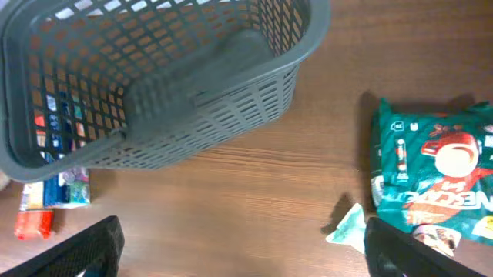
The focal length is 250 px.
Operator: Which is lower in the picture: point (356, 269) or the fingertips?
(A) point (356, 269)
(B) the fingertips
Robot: A
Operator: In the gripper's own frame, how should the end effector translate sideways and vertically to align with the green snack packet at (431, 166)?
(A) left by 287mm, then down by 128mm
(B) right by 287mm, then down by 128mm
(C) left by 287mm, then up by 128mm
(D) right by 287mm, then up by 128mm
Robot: B
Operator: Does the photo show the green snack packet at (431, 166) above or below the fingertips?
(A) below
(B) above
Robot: B
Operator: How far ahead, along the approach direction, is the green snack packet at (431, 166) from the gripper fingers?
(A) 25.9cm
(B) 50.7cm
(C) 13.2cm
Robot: A
